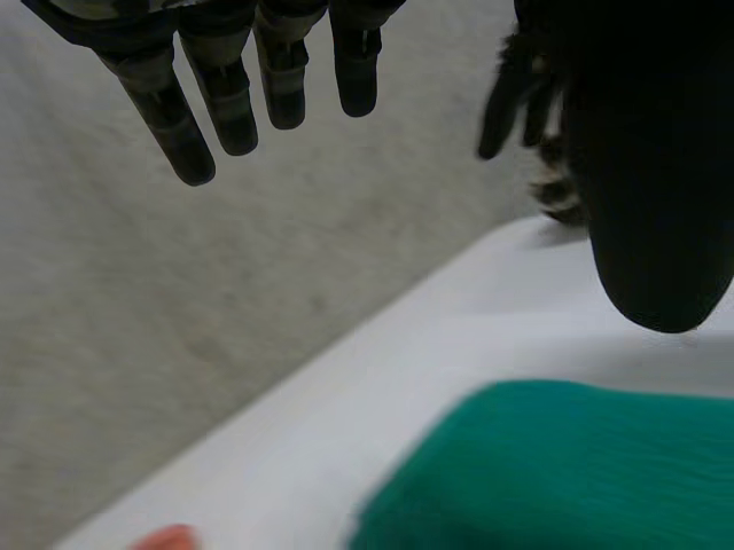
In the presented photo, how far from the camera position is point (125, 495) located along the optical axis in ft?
1.863

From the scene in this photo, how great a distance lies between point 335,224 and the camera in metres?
0.756

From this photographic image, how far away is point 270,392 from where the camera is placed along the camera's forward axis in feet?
2.205

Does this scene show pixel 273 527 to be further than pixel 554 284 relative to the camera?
No

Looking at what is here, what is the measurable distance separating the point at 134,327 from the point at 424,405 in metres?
0.413

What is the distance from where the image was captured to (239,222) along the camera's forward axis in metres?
0.675

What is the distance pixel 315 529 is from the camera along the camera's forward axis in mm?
310

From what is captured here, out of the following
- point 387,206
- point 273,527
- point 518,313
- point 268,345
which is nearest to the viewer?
point 273,527

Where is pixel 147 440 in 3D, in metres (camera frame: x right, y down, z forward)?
(-0.291, 0.213, 0.589)

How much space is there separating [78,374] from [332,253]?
0.391 m

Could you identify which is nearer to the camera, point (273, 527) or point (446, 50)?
point (273, 527)

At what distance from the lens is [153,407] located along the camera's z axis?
1.954ft

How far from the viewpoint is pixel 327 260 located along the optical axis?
2.438 ft

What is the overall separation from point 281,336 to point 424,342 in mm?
255

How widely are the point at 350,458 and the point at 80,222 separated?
1.520 ft

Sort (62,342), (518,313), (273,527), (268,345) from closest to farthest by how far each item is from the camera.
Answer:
(273,527) → (518,313) → (62,342) → (268,345)

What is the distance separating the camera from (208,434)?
624mm

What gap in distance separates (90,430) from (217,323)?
20.2cm

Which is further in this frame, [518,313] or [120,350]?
[120,350]

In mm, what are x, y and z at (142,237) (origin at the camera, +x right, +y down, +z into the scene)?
(-306, -56, 608)

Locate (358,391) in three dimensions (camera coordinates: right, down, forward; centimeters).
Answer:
(-1.1, 12.4, 49.8)

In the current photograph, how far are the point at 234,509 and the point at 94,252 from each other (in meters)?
0.383

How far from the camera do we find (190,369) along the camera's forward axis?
0.623 m
